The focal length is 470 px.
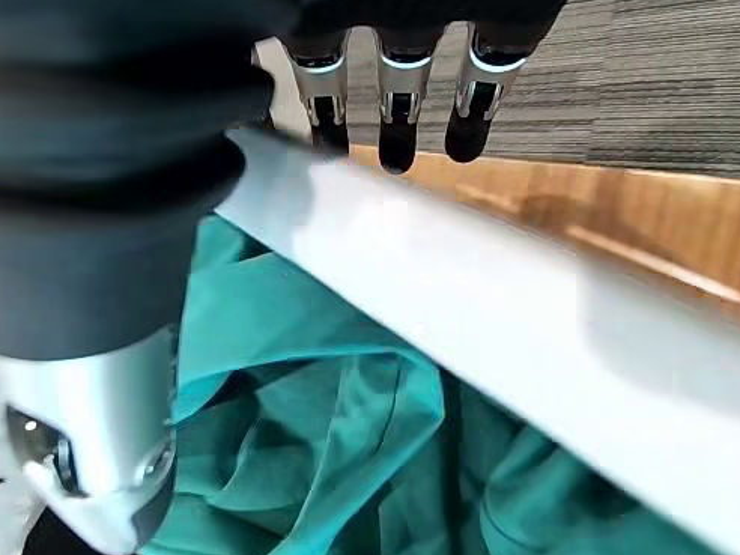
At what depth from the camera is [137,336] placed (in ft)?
0.21

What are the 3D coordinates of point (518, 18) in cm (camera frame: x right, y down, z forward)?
(2.5, -4.4, 8.1)

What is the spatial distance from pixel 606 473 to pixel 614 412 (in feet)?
0.04

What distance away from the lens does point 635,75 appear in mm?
697

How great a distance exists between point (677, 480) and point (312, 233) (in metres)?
0.08

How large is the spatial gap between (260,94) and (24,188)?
30 millimetres

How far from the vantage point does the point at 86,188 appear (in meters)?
0.05

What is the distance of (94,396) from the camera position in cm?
6.4

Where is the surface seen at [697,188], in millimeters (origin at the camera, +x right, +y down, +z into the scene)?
(94, -26, 140)

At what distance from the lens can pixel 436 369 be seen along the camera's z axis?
0.422 ft

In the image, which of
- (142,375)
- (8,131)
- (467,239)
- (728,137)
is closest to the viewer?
(8,131)

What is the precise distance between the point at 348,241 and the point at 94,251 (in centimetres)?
5.2

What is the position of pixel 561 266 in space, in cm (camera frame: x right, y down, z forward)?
(3.4, -0.2, 8.4)

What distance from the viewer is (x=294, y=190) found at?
10.7cm

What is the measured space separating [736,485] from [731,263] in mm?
86

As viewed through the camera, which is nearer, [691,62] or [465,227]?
[465,227]

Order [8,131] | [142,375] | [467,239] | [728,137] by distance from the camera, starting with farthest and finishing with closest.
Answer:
[728,137]
[467,239]
[142,375]
[8,131]

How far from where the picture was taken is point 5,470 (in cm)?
16.5

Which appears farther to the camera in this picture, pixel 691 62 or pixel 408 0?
pixel 691 62

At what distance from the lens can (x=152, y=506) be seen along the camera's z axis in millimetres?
78

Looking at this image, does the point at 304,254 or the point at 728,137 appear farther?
the point at 728,137

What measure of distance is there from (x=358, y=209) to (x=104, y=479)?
0.209 ft

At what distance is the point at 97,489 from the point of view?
0.232 feet
